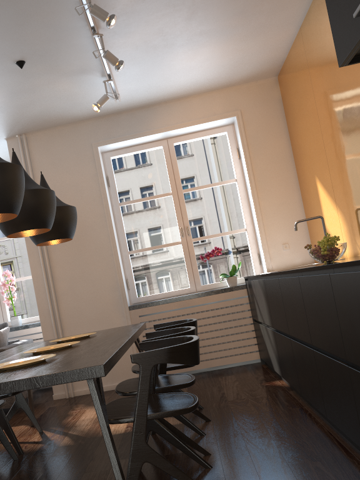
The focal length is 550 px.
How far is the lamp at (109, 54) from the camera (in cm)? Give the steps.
Endpoints: (93, 35), (121, 70)
Actual size ≈ 31.6 cm
Size in pixels = √((121 − 93)² + (70 − 35)²) = 45 px
Depth = focal length × actual size ÷ size in pixels = 550 × 31.6 ÷ 45 = 386.2 cm
